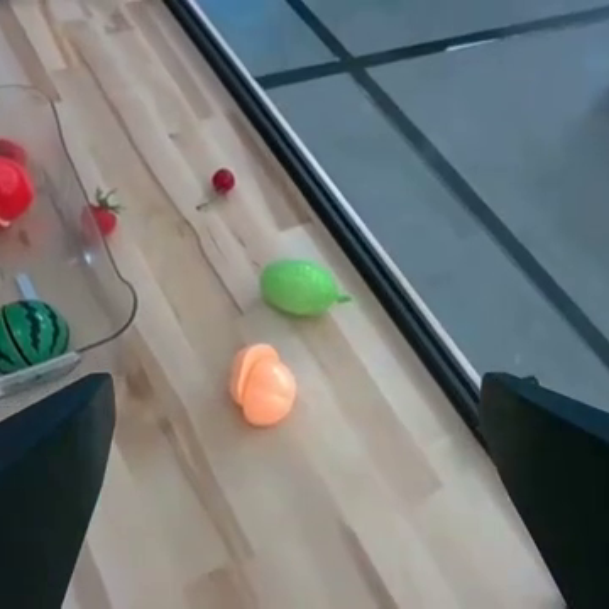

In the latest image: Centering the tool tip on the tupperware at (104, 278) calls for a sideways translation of 0.152 m to the left.
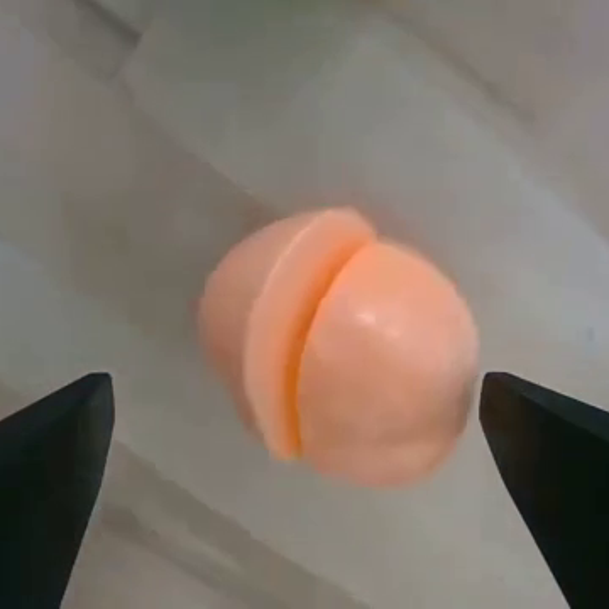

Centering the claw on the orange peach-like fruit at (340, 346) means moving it 0.004 m to the right and 0.014 m up.
